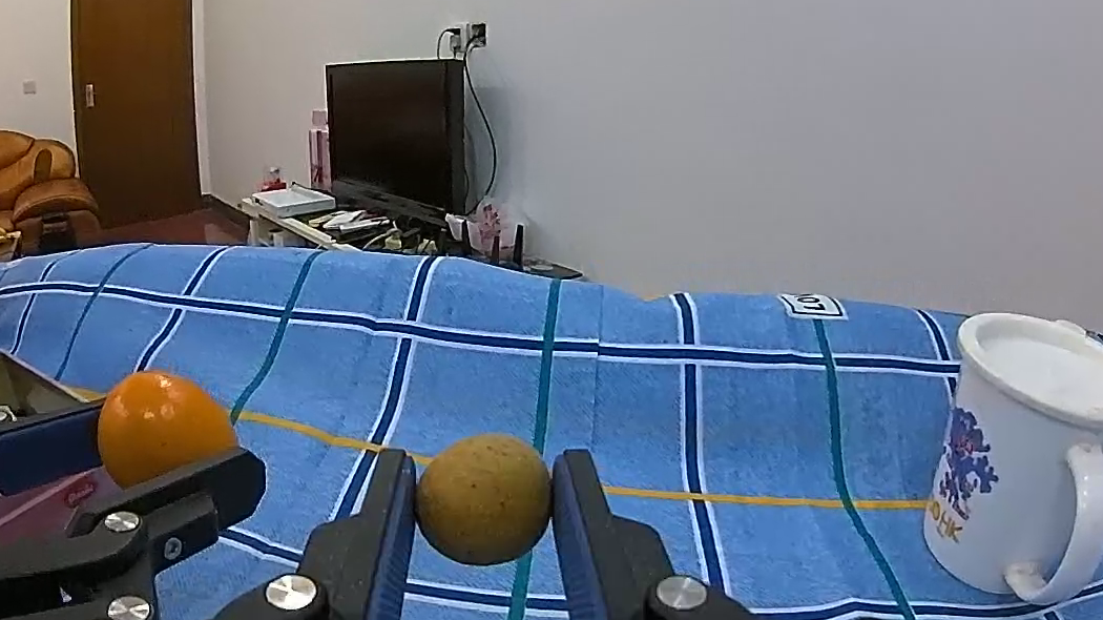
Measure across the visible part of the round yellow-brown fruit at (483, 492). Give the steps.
True size: about 2.4 cm
Edges: (483, 434), (483, 564)
Size in pixels = 564 - 434 = 130 px
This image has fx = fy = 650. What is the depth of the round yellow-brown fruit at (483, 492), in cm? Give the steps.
Depth = focal length * true size / size in pixels = 650 * 2.4 / 130 = 12.0 cm
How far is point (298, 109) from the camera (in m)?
2.798
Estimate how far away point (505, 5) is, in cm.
165.8
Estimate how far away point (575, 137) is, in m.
1.568
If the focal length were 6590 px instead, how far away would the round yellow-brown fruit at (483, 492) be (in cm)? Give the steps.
Depth = focal length * true size / size in pixels = 6590 * 2.4 / 130 = 121.7 cm
